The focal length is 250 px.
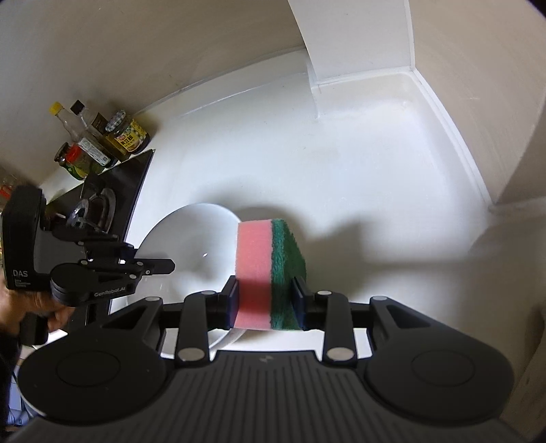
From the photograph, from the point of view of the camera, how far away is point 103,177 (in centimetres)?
53.7

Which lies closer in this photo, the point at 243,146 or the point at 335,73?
the point at 335,73

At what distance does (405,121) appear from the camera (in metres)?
0.298

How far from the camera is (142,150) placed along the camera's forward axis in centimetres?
51.9

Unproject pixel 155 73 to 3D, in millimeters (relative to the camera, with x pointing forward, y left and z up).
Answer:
(428, 231, 308)

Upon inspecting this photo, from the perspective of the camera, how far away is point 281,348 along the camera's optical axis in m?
0.230

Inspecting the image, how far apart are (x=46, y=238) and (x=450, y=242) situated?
0.428 m

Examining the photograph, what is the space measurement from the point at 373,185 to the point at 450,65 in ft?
0.542

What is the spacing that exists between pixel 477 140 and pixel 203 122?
45.5 centimetres

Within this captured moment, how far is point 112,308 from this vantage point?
338 mm

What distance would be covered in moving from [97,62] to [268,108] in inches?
15.48

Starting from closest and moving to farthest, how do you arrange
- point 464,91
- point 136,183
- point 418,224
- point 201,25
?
point 464,91
point 418,224
point 201,25
point 136,183

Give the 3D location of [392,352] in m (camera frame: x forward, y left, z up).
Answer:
(0.054, -0.031, -0.033)

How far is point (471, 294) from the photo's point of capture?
18.2cm

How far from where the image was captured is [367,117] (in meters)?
0.326

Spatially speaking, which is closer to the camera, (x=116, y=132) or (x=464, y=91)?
(x=464, y=91)

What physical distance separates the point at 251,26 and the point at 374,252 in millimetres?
410

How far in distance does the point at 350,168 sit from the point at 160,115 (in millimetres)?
445

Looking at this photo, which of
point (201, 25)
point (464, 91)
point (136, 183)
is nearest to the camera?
point (464, 91)

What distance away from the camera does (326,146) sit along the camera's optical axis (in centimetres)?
32.8

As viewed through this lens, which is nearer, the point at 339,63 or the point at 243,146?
the point at 339,63

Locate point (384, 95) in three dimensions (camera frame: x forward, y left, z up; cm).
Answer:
(30.9, -16.6, 18.2)

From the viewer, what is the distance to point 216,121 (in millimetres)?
452
